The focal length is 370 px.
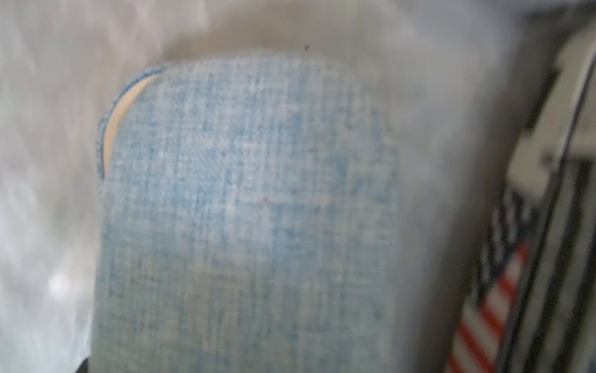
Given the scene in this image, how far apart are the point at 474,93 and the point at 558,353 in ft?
0.189

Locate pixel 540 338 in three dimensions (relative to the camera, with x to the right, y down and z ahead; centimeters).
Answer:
(4.5, 2.7, 8.5)

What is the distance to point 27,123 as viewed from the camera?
93 millimetres

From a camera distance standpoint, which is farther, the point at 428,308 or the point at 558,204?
the point at 428,308

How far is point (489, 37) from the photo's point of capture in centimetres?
10.7

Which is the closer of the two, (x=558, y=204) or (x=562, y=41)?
(x=558, y=204)

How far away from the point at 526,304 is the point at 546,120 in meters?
0.038

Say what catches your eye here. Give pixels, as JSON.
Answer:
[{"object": "light blue glasses case", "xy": [247, 216]}]

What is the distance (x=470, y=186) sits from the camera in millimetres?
110

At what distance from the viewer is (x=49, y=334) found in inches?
3.93

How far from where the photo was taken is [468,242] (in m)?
0.111

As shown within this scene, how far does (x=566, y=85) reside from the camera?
94mm

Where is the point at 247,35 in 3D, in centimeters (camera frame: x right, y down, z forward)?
(-1.4, -3.9, 9.9)

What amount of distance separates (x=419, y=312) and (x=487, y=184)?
0.036 m

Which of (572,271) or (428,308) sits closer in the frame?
(572,271)

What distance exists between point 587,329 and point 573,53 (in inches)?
2.13

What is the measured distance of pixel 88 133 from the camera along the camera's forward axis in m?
0.096

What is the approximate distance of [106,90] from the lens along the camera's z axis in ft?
0.314
